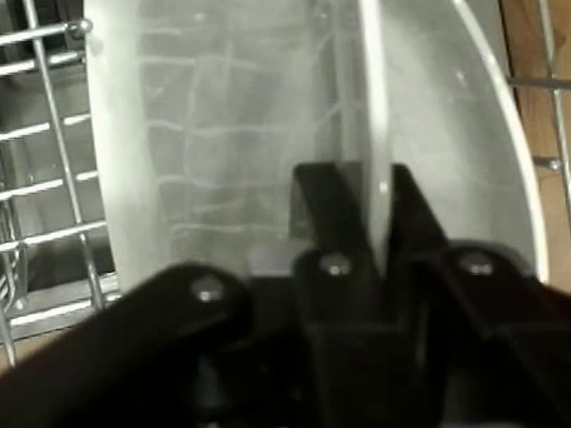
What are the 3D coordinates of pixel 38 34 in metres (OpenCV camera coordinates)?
(-0.098, -0.071, 0.350)

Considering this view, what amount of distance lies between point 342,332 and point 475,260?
0.035 meters

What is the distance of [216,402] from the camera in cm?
12.3

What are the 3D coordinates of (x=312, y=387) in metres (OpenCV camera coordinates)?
(0.003, 0.018, 0.098)

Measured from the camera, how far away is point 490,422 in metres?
0.113

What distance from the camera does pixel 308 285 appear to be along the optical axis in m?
0.127

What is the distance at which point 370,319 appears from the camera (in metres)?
0.120

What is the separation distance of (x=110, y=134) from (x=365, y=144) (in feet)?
0.511

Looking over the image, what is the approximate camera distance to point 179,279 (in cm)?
12.4

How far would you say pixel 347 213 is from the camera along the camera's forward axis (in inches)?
6.05

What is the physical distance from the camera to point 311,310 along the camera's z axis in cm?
12.1

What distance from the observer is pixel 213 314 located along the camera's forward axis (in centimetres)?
11.7

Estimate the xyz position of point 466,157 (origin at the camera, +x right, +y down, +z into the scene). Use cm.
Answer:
(4.5, -1.5, 23.7)

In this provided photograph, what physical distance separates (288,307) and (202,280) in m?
0.014

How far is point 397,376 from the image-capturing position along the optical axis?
10.0 centimetres
